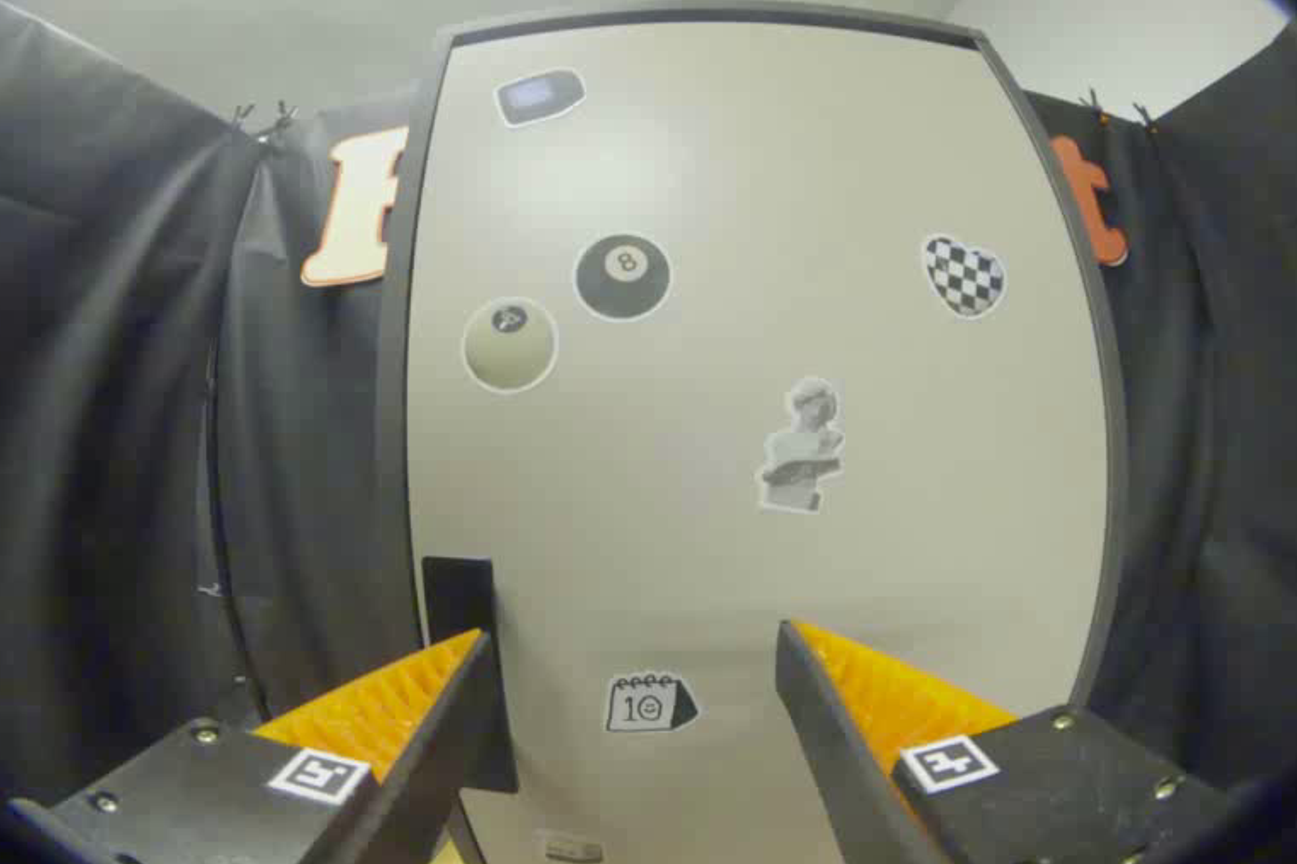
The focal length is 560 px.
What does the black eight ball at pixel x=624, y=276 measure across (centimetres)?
4.0
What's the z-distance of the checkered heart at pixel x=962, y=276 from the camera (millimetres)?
223
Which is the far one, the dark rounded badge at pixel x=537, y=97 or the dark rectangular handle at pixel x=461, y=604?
dark rounded badge
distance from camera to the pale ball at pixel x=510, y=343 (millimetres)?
234
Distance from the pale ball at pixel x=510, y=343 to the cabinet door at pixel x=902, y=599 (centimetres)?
21.0
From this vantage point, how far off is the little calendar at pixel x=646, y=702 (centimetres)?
20.7
